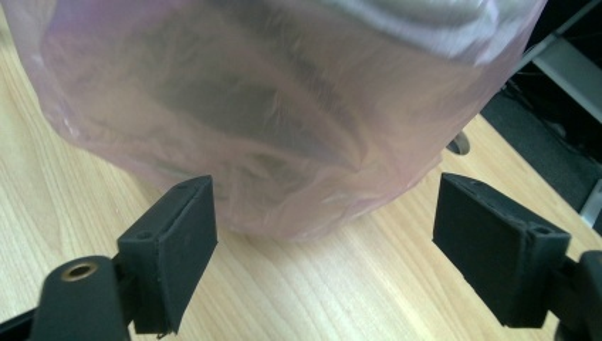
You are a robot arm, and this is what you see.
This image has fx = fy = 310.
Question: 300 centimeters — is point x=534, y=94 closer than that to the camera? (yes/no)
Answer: Yes

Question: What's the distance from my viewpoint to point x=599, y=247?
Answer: Roughly 37 centimeters

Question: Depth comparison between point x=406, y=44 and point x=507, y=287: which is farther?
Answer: Point x=406, y=44

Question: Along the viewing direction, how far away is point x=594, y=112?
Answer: Roughly 143 centimeters

